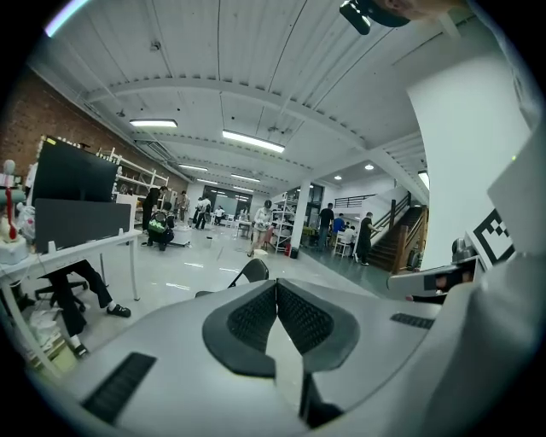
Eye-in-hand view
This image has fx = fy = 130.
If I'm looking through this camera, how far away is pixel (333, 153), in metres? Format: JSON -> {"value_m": 2.697}
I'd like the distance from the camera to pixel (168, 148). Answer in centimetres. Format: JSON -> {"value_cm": 337.7}
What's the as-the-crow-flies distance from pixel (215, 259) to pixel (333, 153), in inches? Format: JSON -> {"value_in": 141.7}
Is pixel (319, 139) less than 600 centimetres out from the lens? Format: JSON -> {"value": true}
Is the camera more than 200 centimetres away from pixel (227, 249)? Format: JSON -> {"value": true}
